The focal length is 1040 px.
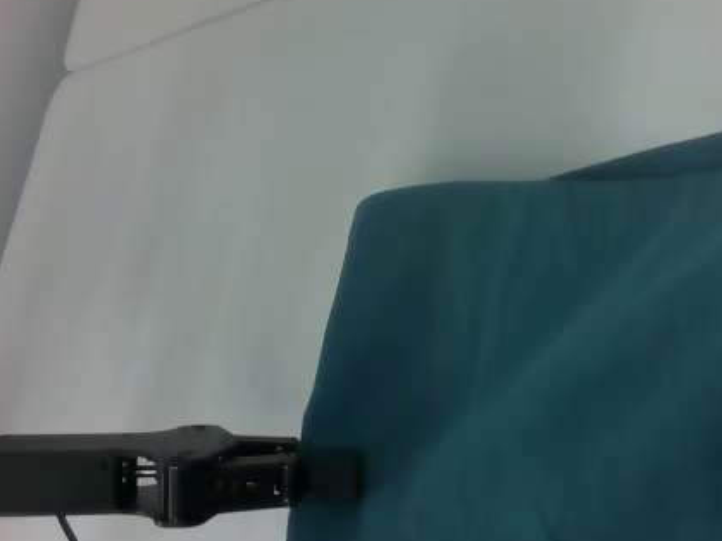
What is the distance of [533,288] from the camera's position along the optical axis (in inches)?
16.66

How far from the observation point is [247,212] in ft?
2.08

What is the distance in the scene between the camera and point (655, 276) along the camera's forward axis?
14.80 inches

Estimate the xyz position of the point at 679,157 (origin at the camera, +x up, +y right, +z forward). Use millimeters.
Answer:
(42, 119, 388)

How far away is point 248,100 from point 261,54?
0.106ft

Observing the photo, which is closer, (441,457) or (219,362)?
(441,457)

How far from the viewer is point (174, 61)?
2.583ft

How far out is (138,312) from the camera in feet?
2.32

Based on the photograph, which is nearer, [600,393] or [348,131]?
[600,393]

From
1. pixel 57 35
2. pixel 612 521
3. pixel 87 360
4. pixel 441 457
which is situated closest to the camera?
pixel 612 521

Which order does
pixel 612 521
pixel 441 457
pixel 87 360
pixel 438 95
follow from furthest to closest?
1. pixel 87 360
2. pixel 438 95
3. pixel 441 457
4. pixel 612 521

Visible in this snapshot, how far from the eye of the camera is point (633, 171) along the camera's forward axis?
40.3cm

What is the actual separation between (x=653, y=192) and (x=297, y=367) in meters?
0.22

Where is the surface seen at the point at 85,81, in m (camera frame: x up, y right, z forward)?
(0.161, -0.236, 0.921)

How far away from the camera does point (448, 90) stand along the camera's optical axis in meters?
0.52

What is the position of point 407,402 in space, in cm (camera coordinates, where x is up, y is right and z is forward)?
(-5.8, 2.1, 46.0)

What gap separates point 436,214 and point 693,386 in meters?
0.17

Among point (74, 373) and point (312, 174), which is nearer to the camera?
point (312, 174)

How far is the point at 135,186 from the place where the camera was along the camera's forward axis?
0.78 m

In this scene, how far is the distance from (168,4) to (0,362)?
12.68 inches

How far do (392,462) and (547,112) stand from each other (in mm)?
168

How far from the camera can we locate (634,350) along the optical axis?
36.9cm

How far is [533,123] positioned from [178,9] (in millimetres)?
429
